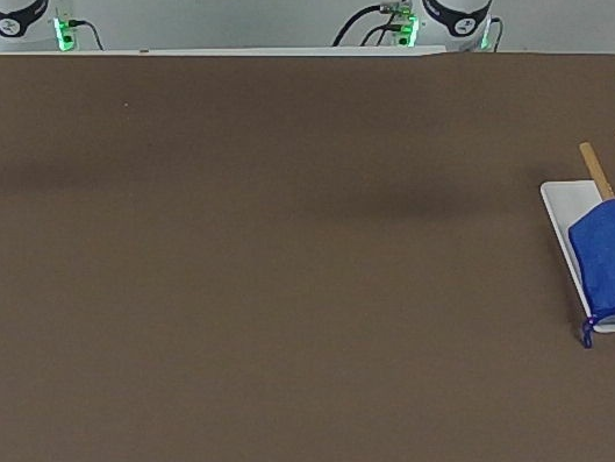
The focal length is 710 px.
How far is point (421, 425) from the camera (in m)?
0.88
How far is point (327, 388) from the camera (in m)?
0.90
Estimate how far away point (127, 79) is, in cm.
120.9
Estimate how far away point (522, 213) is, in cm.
105.6
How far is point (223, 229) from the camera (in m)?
1.04
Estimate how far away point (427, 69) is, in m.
1.24
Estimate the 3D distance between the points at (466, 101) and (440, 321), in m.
0.41
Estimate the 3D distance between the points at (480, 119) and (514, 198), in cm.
15.8
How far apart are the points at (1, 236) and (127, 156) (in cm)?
22.3
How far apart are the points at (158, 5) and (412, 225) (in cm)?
115.5
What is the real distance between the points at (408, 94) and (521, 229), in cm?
29.8
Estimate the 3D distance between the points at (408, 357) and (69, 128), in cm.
62.5
